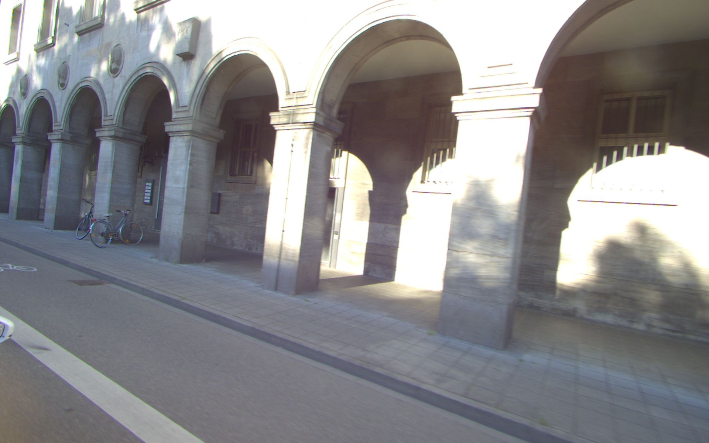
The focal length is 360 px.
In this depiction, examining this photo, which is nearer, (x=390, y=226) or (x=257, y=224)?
(x=390, y=226)

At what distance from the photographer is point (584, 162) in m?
7.33

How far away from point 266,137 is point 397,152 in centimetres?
487

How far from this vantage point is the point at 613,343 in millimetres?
5705

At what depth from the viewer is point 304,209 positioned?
264 inches

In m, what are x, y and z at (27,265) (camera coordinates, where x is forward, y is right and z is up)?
(7.45, -6.71, -0.66)

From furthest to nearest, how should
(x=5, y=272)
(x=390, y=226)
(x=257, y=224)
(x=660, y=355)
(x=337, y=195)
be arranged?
(x=257, y=224)
(x=337, y=195)
(x=390, y=226)
(x=5, y=272)
(x=660, y=355)

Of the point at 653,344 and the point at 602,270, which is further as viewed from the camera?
the point at 602,270

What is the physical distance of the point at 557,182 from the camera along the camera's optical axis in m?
7.61

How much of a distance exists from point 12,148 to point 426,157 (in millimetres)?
19128

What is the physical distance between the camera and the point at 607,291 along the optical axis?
23.1 ft

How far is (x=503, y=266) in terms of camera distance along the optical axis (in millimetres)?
4834

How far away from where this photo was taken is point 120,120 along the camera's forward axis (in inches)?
415

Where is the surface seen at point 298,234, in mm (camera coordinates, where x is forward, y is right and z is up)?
(6722, -1056, -47)

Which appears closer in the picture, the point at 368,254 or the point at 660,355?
the point at 660,355

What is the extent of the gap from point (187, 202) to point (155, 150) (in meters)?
8.80

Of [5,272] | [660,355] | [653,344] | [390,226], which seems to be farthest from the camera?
[390,226]

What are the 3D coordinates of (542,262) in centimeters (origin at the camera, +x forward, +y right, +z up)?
(768, 392, -64)

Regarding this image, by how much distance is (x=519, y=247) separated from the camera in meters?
5.00

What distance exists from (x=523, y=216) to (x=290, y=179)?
4.09 m

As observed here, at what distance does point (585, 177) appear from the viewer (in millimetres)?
7303

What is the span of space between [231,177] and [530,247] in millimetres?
9927

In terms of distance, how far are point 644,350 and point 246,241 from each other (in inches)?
423
